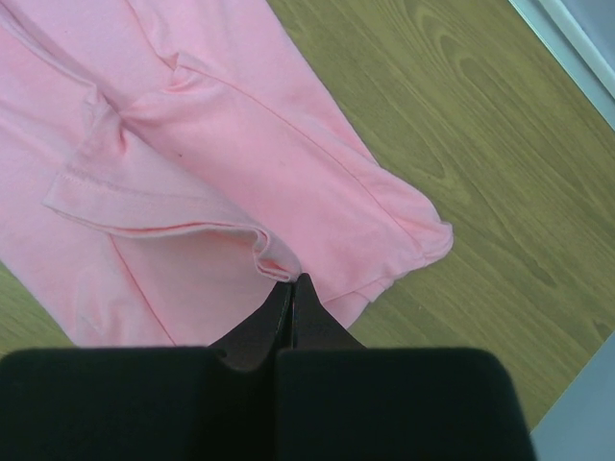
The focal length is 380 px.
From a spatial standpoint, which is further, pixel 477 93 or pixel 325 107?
pixel 477 93

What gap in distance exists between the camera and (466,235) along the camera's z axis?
0.977 ft

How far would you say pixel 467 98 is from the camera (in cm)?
29.2

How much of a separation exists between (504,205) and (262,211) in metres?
0.19

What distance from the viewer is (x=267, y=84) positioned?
26.0 centimetres

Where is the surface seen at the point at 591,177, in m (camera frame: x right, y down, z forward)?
(0.237, -0.047, 0.316)

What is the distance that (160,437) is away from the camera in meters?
0.03

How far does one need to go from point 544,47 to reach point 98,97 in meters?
0.34

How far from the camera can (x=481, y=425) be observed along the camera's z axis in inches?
1.16

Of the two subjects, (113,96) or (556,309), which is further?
(556,309)

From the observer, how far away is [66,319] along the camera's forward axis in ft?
0.81

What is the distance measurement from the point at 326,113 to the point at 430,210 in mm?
100

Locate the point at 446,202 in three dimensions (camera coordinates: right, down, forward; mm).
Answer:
(106, -24, 293)

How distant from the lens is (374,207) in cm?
27.3

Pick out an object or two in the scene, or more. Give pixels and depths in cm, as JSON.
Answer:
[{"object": "t-shirt", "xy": [240, 115], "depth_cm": 25.8}]

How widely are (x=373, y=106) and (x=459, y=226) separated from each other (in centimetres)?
11.4

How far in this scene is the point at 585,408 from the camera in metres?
0.33

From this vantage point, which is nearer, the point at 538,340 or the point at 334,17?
the point at 334,17
